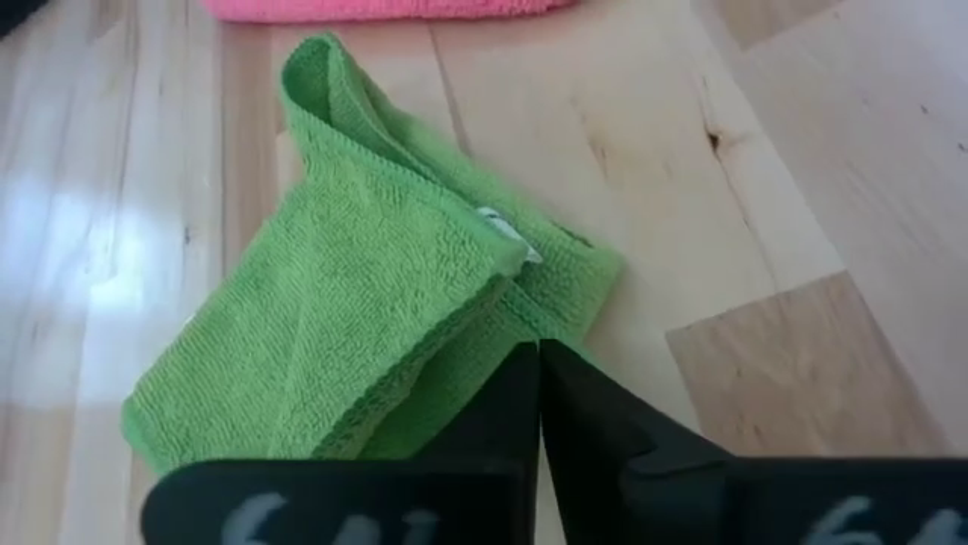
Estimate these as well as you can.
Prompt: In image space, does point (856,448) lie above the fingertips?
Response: no

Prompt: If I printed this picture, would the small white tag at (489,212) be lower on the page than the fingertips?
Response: no

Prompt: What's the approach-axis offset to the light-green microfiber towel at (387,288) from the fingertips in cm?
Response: 2.7 centimeters

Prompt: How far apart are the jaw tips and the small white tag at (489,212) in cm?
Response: 4.1 centimeters

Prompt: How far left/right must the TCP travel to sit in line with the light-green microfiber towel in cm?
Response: left by 3.7 centimeters

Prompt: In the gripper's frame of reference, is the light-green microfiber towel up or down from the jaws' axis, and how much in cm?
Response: up by 0.7 centimeters

